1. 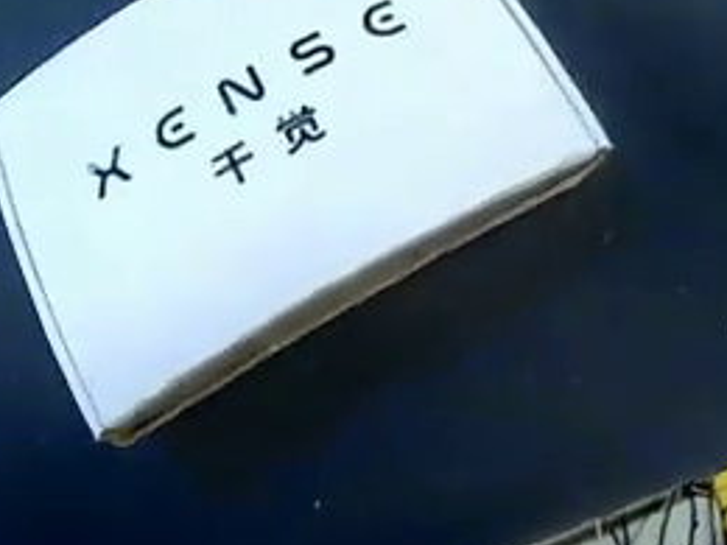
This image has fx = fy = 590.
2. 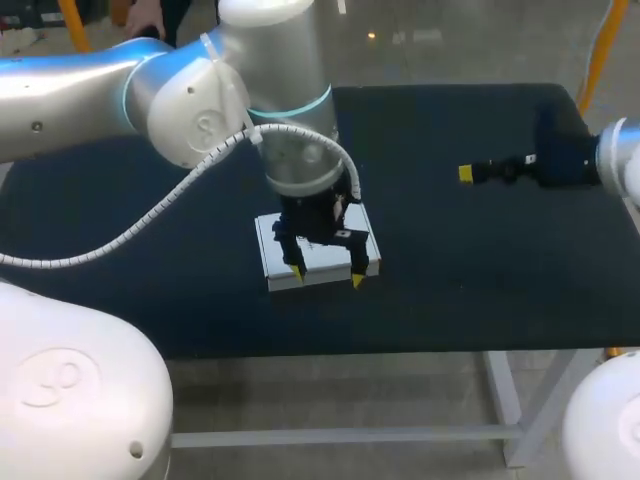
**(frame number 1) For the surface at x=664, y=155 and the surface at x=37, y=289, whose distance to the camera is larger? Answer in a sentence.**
Looking at the surface at x=664, y=155 and the surface at x=37, y=289, the one further back is the surface at x=664, y=155.

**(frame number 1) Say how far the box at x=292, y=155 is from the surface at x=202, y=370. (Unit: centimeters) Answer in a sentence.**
From the box at x=292, y=155 to the surface at x=202, y=370 it is 7.3 cm.

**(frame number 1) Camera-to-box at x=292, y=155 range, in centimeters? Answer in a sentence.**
From the lens, the box at x=292, y=155 is about 18.9 cm away.

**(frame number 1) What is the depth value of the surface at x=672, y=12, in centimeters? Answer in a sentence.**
The depth at the surface at x=672, y=12 is 23.1 cm.

